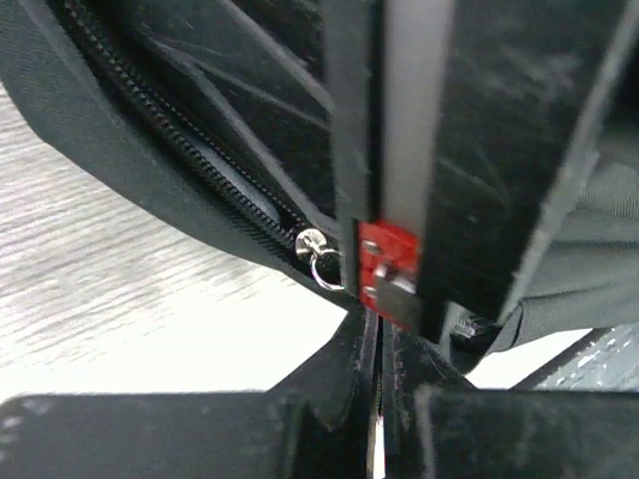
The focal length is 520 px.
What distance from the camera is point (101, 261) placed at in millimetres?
204

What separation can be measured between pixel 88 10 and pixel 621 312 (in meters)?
0.280

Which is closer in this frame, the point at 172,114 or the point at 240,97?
the point at 240,97

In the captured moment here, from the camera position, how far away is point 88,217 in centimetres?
20.1

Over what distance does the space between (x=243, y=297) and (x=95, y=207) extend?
0.220ft

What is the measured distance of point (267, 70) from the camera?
0.093 meters

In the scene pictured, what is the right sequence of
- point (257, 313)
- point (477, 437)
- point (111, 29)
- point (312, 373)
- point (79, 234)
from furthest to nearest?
point (257, 313)
point (79, 234)
point (111, 29)
point (312, 373)
point (477, 437)

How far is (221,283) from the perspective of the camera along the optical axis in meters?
0.224

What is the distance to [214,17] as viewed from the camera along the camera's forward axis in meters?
0.093

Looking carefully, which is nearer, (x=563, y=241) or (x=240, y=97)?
(x=240, y=97)

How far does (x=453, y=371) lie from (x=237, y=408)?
0.064 metres

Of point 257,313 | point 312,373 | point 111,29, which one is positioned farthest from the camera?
point 257,313

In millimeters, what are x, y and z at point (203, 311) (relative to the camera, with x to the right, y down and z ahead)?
(-47, 30, 222)

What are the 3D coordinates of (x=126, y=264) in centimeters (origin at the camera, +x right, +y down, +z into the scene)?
(-7.2, 1.0, 20.8)

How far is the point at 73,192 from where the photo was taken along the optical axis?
19.8 cm

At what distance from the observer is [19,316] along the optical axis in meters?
0.196

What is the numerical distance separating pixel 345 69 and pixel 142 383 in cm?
19.8

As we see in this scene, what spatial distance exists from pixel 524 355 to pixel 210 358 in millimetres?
193

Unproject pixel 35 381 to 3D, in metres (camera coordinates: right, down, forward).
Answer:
(-0.102, 0.051, 0.200)

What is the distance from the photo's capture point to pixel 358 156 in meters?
0.052

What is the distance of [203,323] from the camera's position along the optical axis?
0.732ft

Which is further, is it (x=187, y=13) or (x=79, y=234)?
(x=79, y=234)

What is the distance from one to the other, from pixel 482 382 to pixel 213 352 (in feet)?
0.529
